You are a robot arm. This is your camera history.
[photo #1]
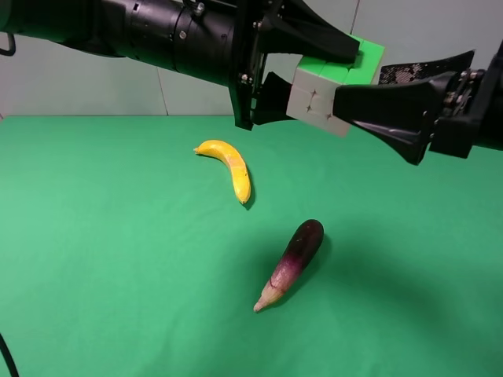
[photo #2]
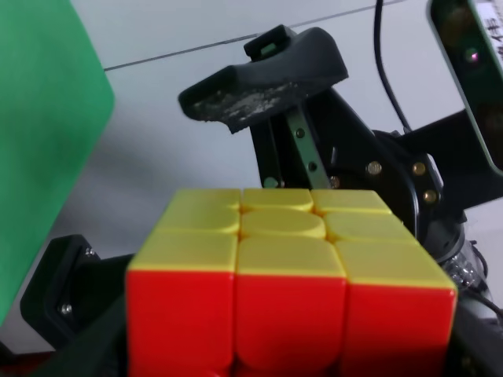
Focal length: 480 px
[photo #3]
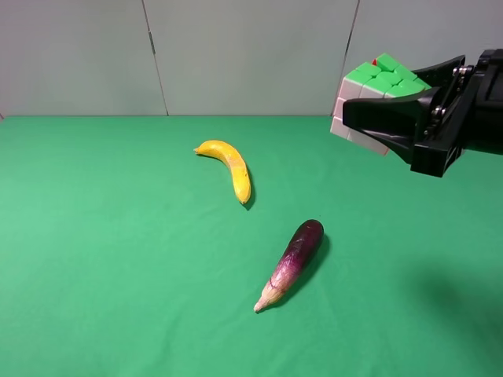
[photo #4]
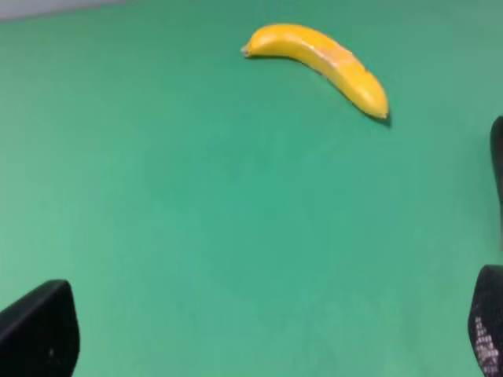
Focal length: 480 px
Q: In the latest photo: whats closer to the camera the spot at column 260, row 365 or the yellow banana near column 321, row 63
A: the spot at column 260, row 365
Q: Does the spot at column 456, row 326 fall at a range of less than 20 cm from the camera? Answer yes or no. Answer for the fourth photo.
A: no
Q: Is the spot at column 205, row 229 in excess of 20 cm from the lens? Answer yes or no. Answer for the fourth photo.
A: yes
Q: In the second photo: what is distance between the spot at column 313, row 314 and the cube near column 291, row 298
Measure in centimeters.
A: About 0.5 cm apart.
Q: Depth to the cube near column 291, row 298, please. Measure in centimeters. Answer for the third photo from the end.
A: Maybe 7.8 cm.
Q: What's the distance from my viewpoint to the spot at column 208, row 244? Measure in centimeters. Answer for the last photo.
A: Estimated at 41.8 cm.
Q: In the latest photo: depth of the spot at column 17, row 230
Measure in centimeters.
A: Its depth is about 41.7 cm.
